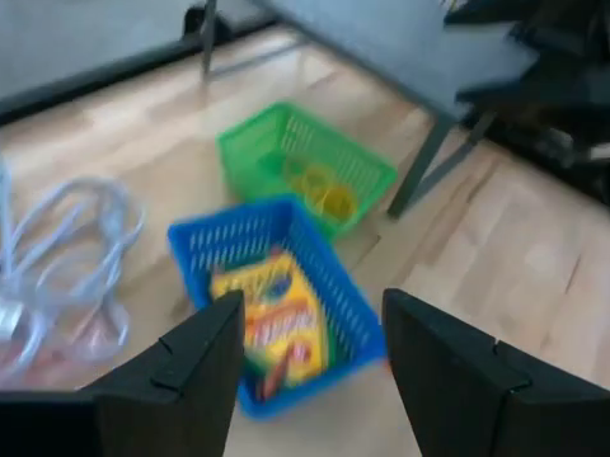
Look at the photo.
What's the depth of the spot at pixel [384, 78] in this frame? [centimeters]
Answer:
37.9 cm
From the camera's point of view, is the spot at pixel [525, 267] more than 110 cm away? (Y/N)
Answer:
N
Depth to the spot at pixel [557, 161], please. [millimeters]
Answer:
575 mm
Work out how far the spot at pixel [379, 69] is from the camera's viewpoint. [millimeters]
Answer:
380 mm
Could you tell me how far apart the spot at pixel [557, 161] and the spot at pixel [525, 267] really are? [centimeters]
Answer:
20.0 cm
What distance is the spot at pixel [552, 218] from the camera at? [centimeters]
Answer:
53.2 cm
